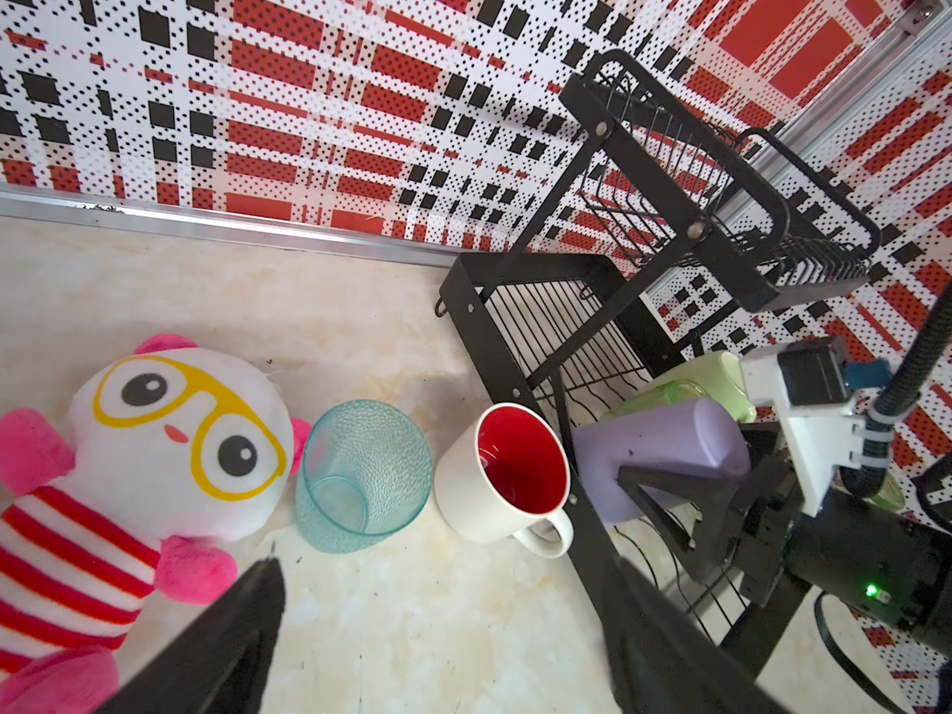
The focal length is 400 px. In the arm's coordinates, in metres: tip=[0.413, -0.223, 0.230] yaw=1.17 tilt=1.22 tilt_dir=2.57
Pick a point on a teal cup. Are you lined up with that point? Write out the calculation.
Teal cup: at (367, 462)
Spot straight below the gripper: (294, 666)
Error right in the picture ≈ 0.022 m
Error up in the picture ≈ 0.115 m
Picture right, in the arm's axes = (cos(yaw), sin(yaw)) = (cos(1.17), sin(1.17)) = (0.390, 0.921)
Picture up, in the arm's axes = (-sin(yaw), cos(yaw)) = (-0.921, 0.390)
Move = error right × picture right + error up × picture up = 0.022 × (0.390, 0.921) + 0.115 × (-0.921, 0.390) = (-0.097, 0.065) m
Goal = tip + move = (0.413, -0.223) + (-0.097, 0.065) = (0.316, -0.158) m
Distance to move = √((-0.097)² + 0.065²) = 0.117 m
Lined up (within 0.02 m)? 0.117 ≥ 0.02, so no
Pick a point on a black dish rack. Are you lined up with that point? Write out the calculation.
Black dish rack: at (636, 162)
Spot straight below the gripper: (294, 666)
Error right in the picture ≈ 0.128 m
Error up in the picture ≈ 0.239 m
Picture right, in the arm's axes = (cos(yaw), sin(yaw)) = (cos(1.17), sin(1.17)) = (0.390, 0.921)
Picture up, in the arm's axes = (-sin(yaw), cos(yaw)) = (-0.921, 0.390)
Move = error right × picture right + error up × picture up = 0.128 × (0.390, 0.921) + 0.239 × (-0.921, 0.390) = (-0.170, 0.211) m
Goal = tip + move = (0.413, -0.223) + (-0.170, 0.211) = (0.243, -0.012) m
Distance to move = √((-0.170)² + 0.211²) = 0.271 m
Lined up (within 0.02 m)? 0.271 ≥ 0.02, so no
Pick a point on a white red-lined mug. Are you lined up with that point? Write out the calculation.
White red-lined mug: at (525, 467)
Spot straight below the gripper: (294, 666)
Error right in the picture ≈ 0.161 m
Error up in the picture ≈ 0.135 m
Picture right, in the arm's axes = (cos(yaw), sin(yaw)) = (cos(1.17), sin(1.17)) = (0.390, 0.921)
Picture up, in the arm's axes = (-sin(yaw), cos(yaw)) = (-0.921, 0.390)
Move = error right × picture right + error up × picture up = 0.161 × (0.390, 0.921) + 0.135 × (-0.921, 0.390) = (-0.062, 0.201) m
Goal = tip + move = (0.413, -0.223) + (-0.062, 0.201) = (0.351, -0.022) m
Distance to move = √((-0.062)² + 0.201²) = 0.210 m
Lined up (within 0.02 m)? 0.210 ≥ 0.02, so no
